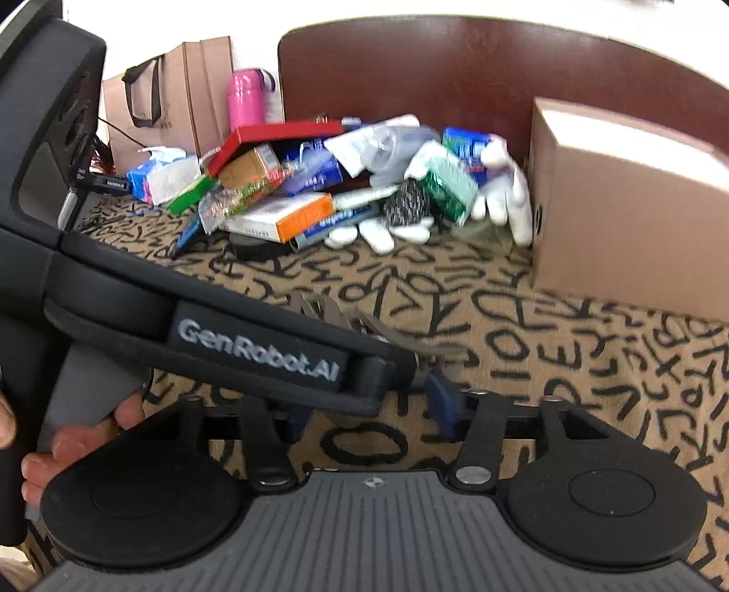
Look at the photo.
> I want to know how far the brown paper bag at (167, 94) is from the camera. (Unit: mm) Roughly is fine.
458
> distance camera the tissue pack at (159, 178)
(Unit: mm) Roughly is fine.
443
> In this picture, how far from the camera is pixel (434, 19)? (Unit: mm) Roughly is fine.
350
